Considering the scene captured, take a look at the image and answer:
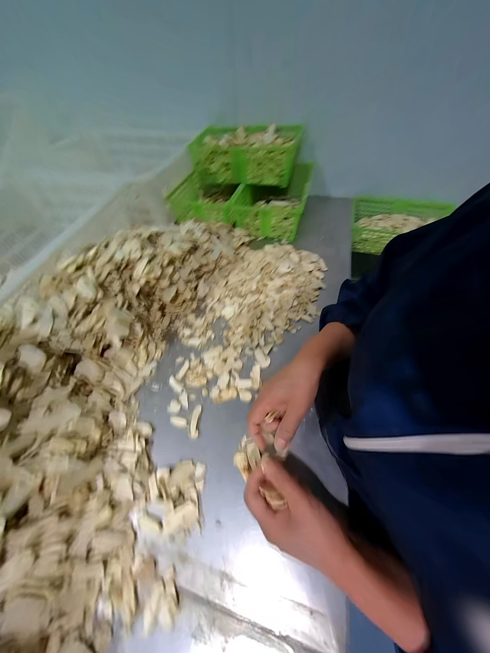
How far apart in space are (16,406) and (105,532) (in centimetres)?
22.5

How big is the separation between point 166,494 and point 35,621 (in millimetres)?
179

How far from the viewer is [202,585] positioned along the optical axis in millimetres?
288

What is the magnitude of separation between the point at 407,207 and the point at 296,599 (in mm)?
1116

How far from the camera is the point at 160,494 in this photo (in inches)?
12.99

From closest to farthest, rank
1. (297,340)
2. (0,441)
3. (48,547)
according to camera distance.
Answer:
(48,547) < (0,441) < (297,340)

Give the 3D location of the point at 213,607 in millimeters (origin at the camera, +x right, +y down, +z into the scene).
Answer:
(-41, 364, 278)

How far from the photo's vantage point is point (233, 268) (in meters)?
0.62

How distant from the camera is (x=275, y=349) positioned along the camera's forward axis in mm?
474

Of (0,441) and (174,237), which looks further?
(174,237)

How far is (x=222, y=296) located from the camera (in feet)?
1.83

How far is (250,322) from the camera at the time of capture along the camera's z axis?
0.51 metres

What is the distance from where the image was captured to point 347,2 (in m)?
0.49

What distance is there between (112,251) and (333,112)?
0.81m

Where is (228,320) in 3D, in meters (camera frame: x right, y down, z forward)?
(-0.040, -0.014, 0.521)

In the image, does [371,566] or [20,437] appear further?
[20,437]

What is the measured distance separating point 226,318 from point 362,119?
0.83 m

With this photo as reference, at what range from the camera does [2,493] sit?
271 mm

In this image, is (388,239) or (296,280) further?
(388,239)

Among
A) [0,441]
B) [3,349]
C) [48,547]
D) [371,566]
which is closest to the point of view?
[371,566]

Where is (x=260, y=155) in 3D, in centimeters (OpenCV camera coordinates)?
(4.6, -51.3, 64.4)

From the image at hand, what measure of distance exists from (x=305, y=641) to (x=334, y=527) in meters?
0.16

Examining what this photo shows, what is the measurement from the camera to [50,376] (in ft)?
1.21
